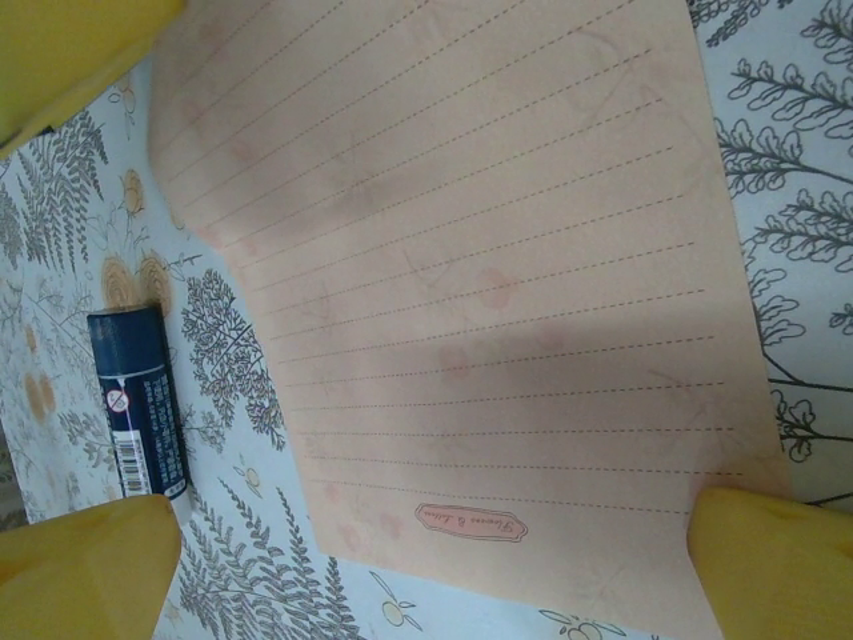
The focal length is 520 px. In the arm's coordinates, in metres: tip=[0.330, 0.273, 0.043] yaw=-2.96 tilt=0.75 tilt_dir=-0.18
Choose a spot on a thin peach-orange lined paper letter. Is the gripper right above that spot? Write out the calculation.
Thin peach-orange lined paper letter: at (493, 267)
Spot straight below the gripper: (522, 460)
Offset right in the picture ≈ -0.007 m
Offset up in the picture ≈ 0.043 m
Picture right, in the arm's axes = (cos(yaw), sin(yaw)) = (cos(-2.96), sin(-2.96)) = (-0.984, -0.181)
Picture up, in the arm's axes = (-sin(yaw), cos(yaw)) = (0.181, -0.984)
Move = offset right × picture right + offset up × picture up = -0.007 × (-0.984, -0.181) + 0.043 × (0.181, -0.984) = (0.015, -0.041) m
Target = tip + move = (0.330, 0.273) + (0.015, -0.041) = (0.345, 0.232) m
Length of the move = √(0.015² + (-0.041)²) = 0.044 m
Lined up (within 0.02 m)? 0.044 ≥ 0.02, so no
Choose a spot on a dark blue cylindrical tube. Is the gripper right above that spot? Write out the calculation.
Dark blue cylindrical tube: at (140, 400)
Spot straight below the gripper: (522, 460)
Offset right in the picture ≈ -0.164 m
Offset up in the picture ≈ -0.017 m, after correcting for the viewing angle (in raw pixels, the point is above the landing spot)
Picture right, in the arm's axes = (cos(yaw), sin(yaw)) = (cos(-2.96), sin(-2.96)) = (-0.984, -0.181)
Picture up, in the arm's axes = (-sin(yaw), cos(yaw)) = (0.181, -0.984)
Move = offset right × picture right + offset up × picture up = -0.164 × (-0.984, -0.181) + (-0.017) × (0.181, -0.984) = (0.158, 0.046) m
Target = tip + move = (0.330, 0.273) + (0.158, 0.046) = (0.488, 0.319) m
Length of the move = √(0.158² + 0.046²) = 0.165 m
Lined up (within 0.02 m)? 0.165 ≥ 0.02, so no
